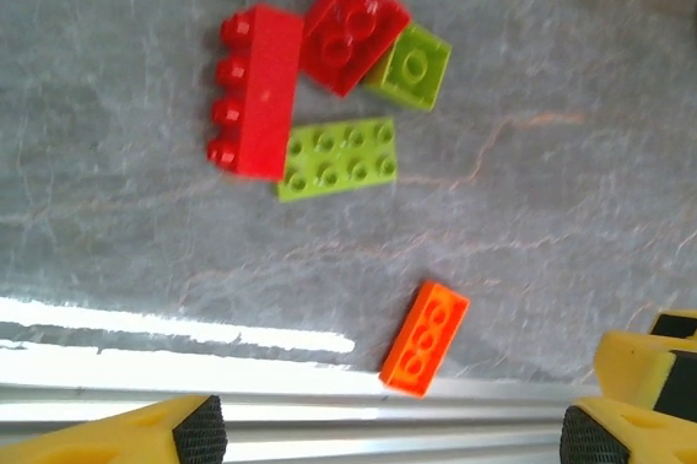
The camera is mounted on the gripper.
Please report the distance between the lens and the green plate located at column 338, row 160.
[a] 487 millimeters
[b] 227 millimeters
[b] 227 millimeters
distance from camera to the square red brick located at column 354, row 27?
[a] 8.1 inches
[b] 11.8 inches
[a] 8.1 inches
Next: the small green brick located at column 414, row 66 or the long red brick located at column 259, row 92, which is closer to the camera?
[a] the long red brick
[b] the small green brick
[a] the long red brick
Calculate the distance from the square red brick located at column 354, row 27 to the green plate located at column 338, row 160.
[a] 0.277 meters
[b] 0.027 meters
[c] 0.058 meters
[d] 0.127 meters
[c] 0.058 meters
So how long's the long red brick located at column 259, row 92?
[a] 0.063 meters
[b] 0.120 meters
[a] 0.063 meters
